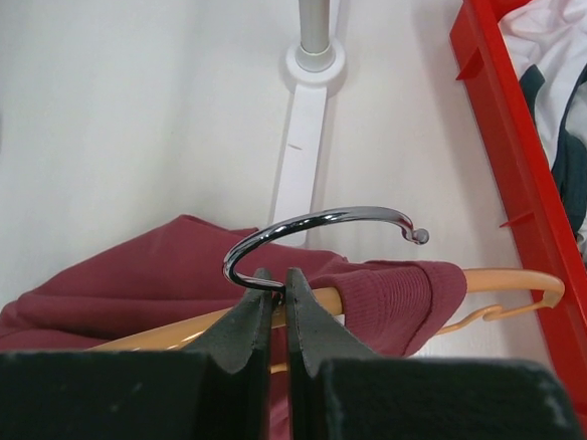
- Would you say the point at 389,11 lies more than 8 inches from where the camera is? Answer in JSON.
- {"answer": true}
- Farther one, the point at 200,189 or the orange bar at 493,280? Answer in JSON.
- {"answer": "point at 200,189"}
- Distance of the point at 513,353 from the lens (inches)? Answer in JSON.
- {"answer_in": 12.3}
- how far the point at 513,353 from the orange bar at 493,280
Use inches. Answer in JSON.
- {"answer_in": 7.4}
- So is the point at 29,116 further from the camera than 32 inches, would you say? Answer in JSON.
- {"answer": false}
